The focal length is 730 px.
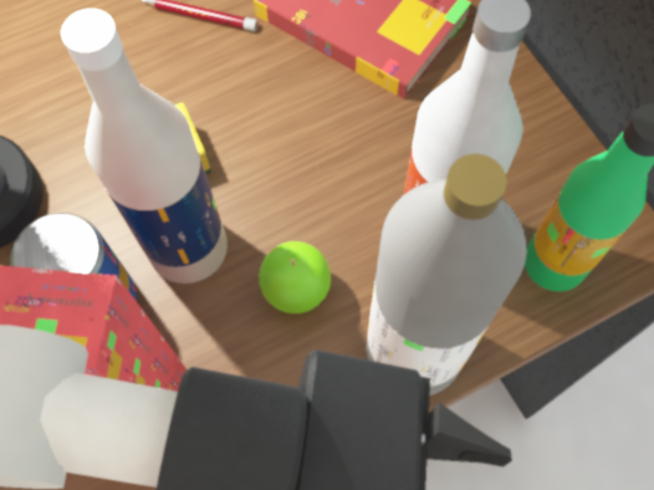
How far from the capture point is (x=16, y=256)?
0.580 m

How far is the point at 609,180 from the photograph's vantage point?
52.8 centimetres

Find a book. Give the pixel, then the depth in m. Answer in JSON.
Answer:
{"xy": [363, 9], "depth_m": 0.786}

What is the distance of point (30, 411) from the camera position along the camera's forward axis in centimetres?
29.7

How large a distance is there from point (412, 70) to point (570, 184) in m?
0.250

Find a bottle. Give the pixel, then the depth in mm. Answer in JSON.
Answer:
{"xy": [444, 270], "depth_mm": 411}

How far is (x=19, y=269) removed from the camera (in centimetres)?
45.2

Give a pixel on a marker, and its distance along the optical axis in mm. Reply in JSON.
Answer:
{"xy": [203, 14], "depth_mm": 802}

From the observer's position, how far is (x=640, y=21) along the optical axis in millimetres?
681

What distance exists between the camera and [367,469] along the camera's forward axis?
319mm

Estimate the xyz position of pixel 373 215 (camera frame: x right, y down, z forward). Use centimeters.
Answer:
(4.5, -2.8, 71.4)

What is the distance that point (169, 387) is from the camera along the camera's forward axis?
1.969 feet

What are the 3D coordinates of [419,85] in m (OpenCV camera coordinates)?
(0.097, -0.166, 0.775)

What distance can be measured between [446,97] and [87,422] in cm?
32.0

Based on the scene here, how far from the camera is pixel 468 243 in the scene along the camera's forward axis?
1.303 ft
